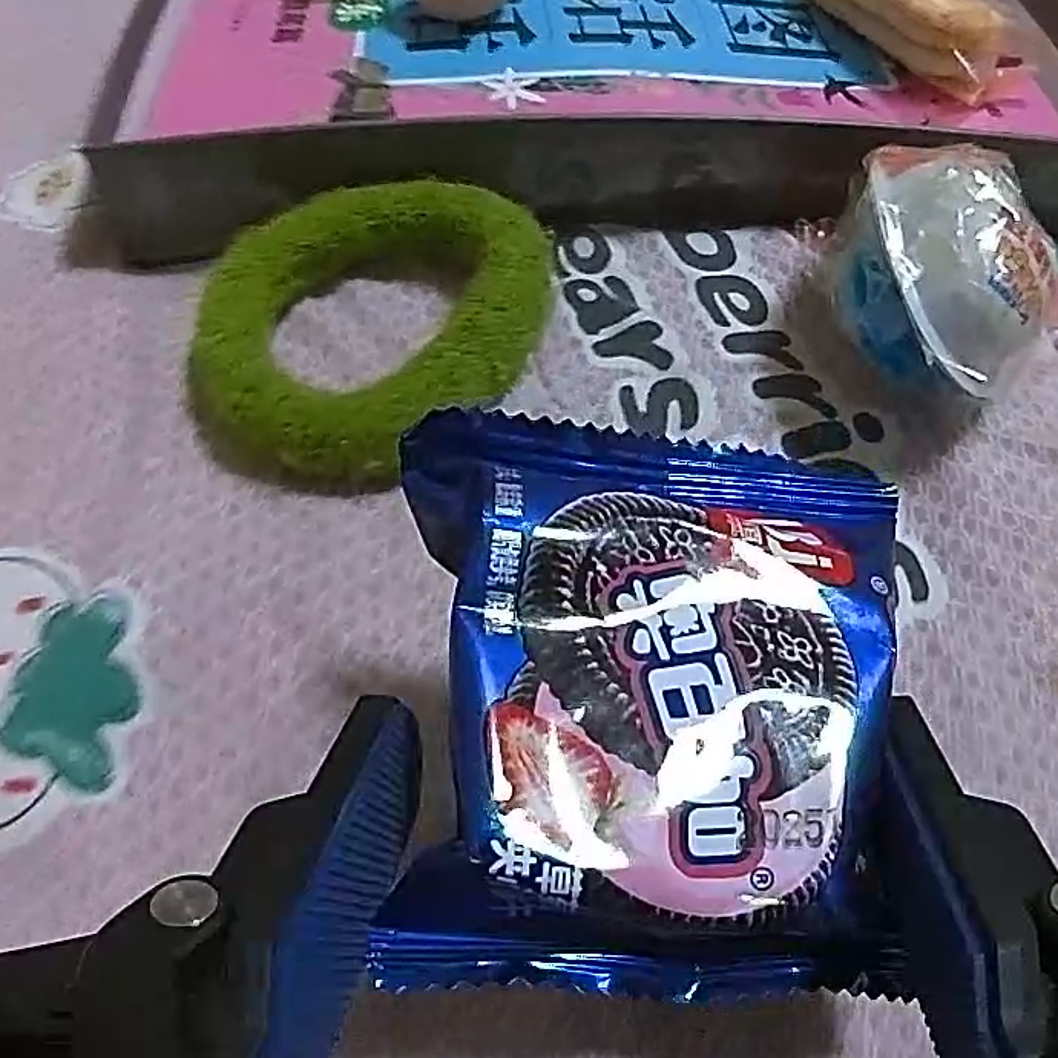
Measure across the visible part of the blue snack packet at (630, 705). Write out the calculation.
True size: about 5.0 cm
Edges: (452, 700), (882, 714)
Size in pixels = sqrt((882 - 452)^2 + (714 - 700)^2) = 430 px
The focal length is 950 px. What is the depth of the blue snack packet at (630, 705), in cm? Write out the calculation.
Depth = focal length * true size / size in pixels = 950 * 5.0 / 430 = 11.0 cm
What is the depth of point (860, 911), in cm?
9.9
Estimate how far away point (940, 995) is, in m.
0.077
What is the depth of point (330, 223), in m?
0.199
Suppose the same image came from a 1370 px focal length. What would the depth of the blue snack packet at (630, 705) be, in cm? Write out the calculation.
Depth = focal length * true size / size in pixels = 1370 * 5.0 / 430 = 15.9 cm
